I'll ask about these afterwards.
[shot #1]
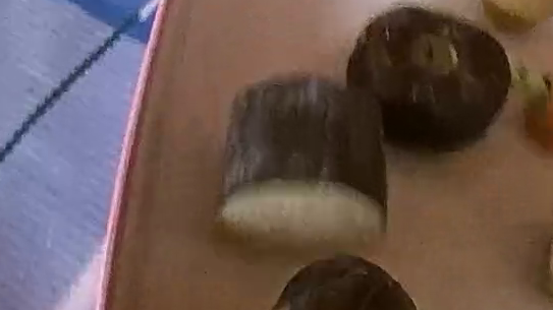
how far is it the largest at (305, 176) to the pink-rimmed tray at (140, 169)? 3 cm
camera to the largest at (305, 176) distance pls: 12 cm
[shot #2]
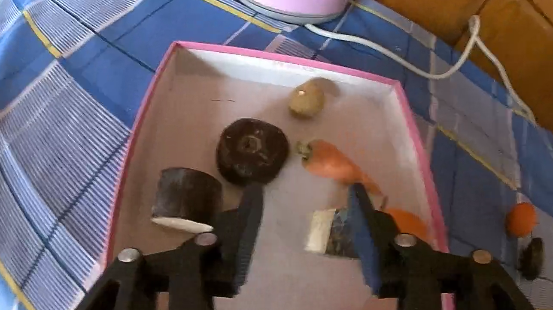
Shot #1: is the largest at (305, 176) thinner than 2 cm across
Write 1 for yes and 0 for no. 0
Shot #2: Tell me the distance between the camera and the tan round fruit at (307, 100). 19 cm
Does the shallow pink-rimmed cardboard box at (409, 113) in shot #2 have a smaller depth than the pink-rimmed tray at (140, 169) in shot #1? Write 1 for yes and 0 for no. 0
